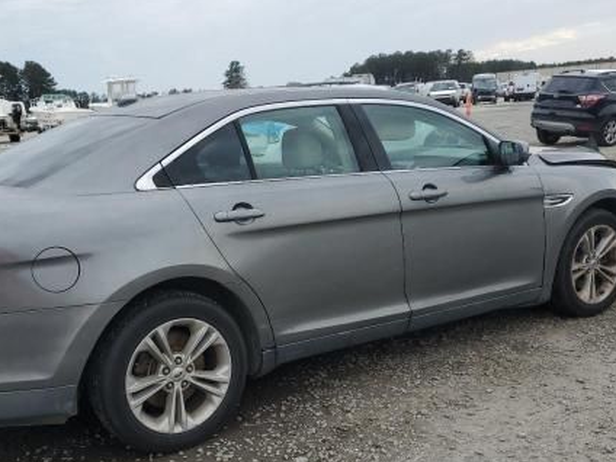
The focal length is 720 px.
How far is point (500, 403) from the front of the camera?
3619mm

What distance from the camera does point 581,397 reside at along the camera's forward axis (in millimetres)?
3655

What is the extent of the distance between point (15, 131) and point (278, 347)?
3410cm

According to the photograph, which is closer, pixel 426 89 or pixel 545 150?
pixel 545 150

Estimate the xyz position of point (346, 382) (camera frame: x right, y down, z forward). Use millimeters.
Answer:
(207, 825, 3917)

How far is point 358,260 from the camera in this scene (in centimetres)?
367

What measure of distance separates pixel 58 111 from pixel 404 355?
3621cm

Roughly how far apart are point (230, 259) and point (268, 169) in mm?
554

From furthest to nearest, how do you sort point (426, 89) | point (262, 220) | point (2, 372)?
point (426, 89) > point (262, 220) > point (2, 372)

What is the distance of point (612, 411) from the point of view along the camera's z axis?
3.49 meters

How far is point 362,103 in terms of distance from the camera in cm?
398

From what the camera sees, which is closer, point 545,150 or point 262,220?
point 262,220

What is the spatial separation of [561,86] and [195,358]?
14933mm

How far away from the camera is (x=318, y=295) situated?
354cm

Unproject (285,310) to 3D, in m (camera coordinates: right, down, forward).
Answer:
(-0.11, 0.38, 3.43)

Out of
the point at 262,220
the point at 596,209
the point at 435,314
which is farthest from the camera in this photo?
the point at 596,209

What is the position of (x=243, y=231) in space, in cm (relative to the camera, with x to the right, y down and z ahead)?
(-30, 0, 327)

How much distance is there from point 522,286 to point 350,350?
110 centimetres

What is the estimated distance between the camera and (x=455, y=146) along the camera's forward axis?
4.31m

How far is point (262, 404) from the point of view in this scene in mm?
3685

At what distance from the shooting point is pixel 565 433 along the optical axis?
3.30 meters

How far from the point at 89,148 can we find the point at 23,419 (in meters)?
1.26

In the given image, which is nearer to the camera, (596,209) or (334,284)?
(334,284)
